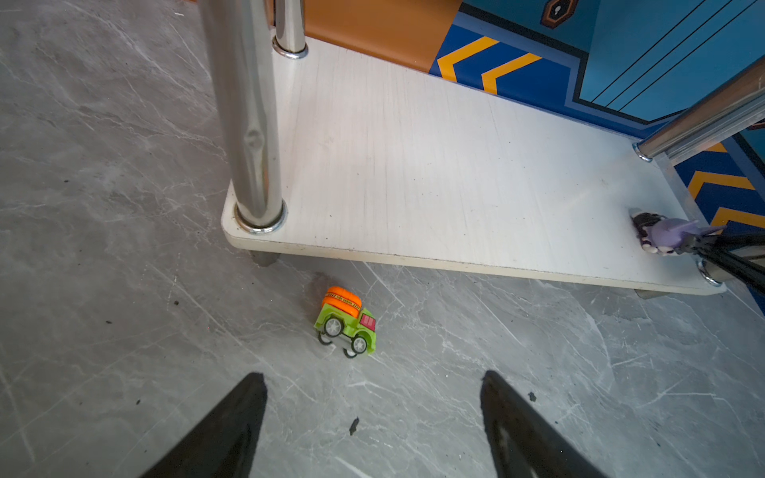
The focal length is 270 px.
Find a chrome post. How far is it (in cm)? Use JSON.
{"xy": [237, 34], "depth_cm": 7.4}
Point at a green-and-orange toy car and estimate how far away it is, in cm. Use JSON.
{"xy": [346, 322], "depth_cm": 19.6}
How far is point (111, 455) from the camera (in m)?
0.15
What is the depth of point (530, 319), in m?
0.28
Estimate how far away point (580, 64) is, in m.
0.44
